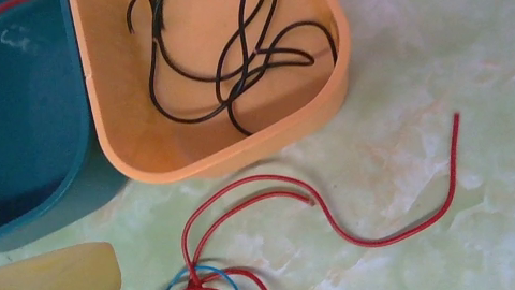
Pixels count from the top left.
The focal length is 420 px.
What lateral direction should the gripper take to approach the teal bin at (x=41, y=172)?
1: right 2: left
2
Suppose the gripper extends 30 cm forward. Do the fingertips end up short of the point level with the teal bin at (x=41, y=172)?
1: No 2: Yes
1
